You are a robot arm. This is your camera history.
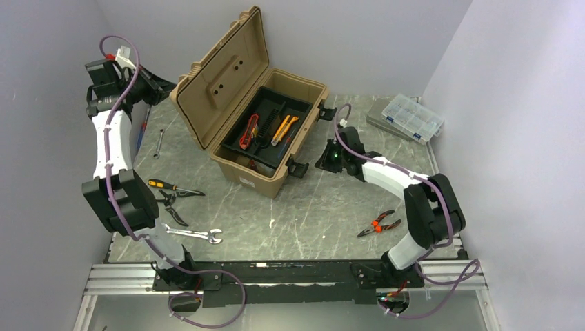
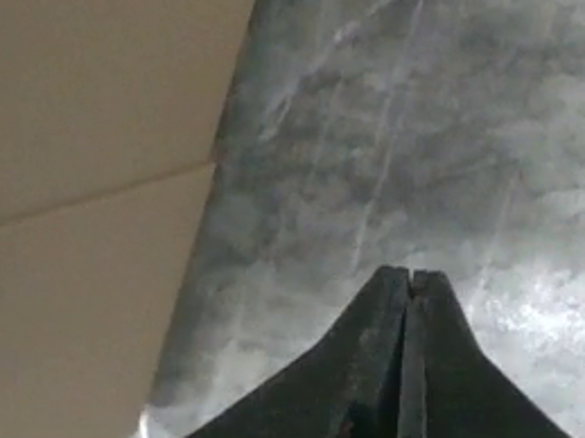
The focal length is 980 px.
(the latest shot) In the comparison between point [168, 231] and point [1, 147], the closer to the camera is point [1, 147].
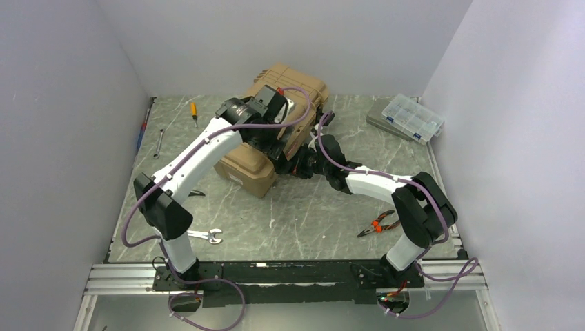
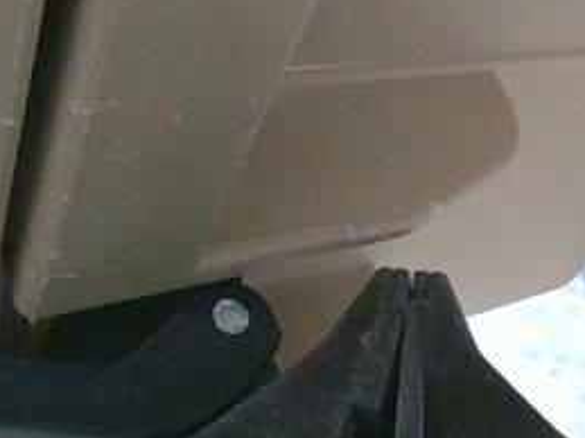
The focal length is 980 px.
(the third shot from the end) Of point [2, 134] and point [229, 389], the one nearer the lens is point [2, 134].
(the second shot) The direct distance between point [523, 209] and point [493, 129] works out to 0.019 metres.
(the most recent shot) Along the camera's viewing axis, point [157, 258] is 0.108 metres out.
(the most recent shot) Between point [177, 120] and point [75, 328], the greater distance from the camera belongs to point [75, 328].
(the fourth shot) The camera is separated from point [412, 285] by 0.132 metres.
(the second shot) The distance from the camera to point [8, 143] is 0.199 metres.
